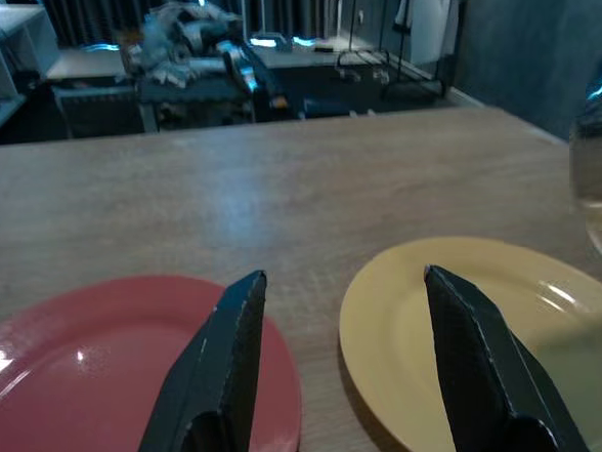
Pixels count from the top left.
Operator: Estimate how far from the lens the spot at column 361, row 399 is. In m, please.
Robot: ~0.234 m.
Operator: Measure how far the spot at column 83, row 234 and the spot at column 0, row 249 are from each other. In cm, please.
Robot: ~6.3 cm.
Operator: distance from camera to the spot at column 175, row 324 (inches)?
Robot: ~10.5 in.
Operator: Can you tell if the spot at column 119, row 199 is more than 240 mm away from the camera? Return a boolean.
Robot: True
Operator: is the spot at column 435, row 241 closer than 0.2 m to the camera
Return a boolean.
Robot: False
